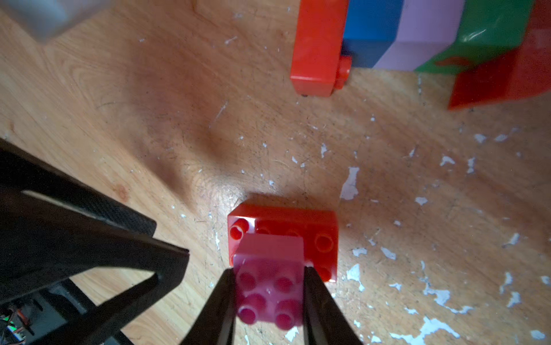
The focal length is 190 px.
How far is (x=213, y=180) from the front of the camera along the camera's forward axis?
5.44 inches

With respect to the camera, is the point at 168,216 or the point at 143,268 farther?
the point at 168,216

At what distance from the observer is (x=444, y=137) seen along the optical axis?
10.2cm

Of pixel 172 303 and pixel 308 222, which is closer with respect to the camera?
pixel 308 222

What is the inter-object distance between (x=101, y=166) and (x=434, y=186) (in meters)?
0.239

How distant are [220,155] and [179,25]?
0.279ft

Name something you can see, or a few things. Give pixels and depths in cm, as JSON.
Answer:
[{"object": "table", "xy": [149, 119], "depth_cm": 14.4}]

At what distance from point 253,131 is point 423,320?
15.0 centimetres

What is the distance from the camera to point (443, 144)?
0.102 metres

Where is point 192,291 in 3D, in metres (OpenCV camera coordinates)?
(-0.063, 0.094, 0.157)

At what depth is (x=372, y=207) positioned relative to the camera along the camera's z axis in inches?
4.51

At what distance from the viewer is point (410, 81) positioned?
0.102m

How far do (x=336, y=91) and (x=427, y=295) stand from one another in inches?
4.91

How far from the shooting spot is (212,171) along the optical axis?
0.137 m

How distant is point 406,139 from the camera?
106 mm

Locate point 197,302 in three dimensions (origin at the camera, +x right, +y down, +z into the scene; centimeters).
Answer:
(-5.9, 10.2, 15.7)

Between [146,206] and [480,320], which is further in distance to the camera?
[146,206]

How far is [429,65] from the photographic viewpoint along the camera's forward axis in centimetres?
9.0
